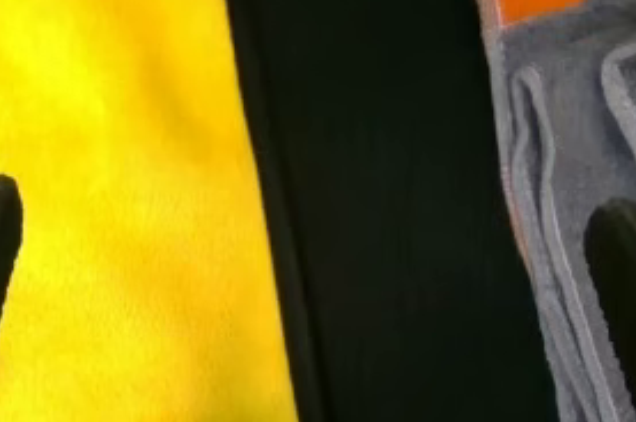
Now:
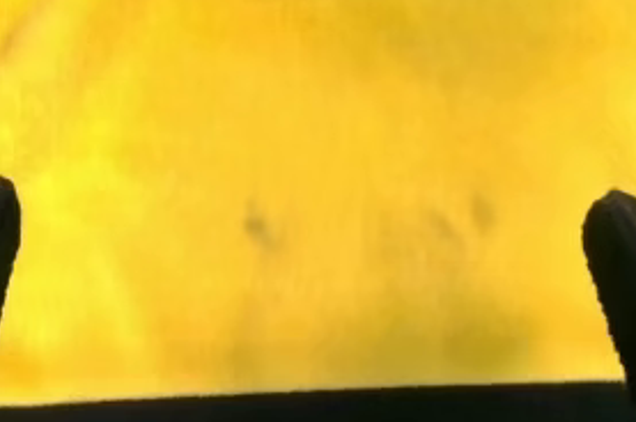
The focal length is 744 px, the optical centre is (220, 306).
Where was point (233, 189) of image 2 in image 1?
out of view
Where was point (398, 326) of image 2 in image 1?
out of view
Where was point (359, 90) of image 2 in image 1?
out of view
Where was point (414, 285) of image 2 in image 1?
out of view
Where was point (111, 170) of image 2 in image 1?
out of view
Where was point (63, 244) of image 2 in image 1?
out of view
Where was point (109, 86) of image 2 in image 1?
out of view
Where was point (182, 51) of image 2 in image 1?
out of view
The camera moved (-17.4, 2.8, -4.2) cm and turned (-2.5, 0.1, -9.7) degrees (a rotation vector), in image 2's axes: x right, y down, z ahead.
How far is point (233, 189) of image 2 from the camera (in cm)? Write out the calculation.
Match in image 1: out of view, so can't triangulate
Depth by eye ≈ 26.7 cm
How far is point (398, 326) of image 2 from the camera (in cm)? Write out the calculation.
Match in image 1: out of view, so can't triangulate
Depth by eye ≈ 27.4 cm
